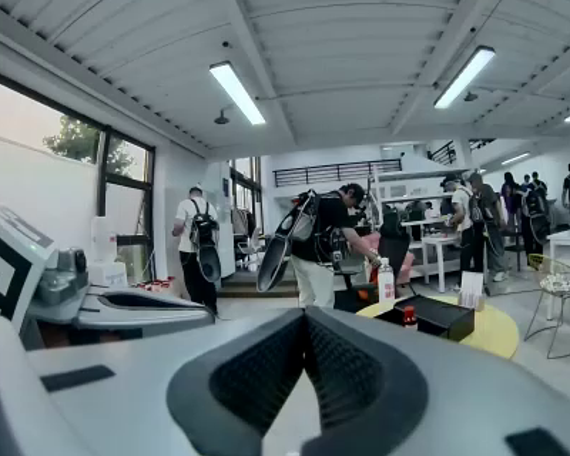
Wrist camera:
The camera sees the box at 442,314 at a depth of 0.56 meters.
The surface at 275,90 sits 2.45 meters from the camera.
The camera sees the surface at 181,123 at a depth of 3.23 meters.
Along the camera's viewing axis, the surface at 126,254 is 2.96 meters out.
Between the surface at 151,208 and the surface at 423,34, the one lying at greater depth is the surface at 151,208.
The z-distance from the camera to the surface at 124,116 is 2.41 meters.
